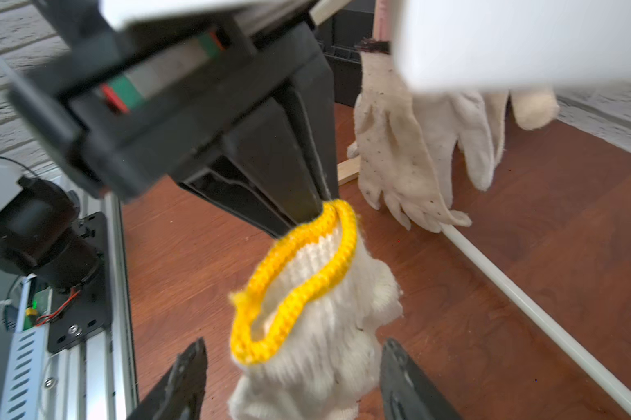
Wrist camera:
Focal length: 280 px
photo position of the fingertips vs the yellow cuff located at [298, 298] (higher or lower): Lower.
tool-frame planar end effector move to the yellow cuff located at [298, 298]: Right: 0.1 cm, then up: 2.2 cm.
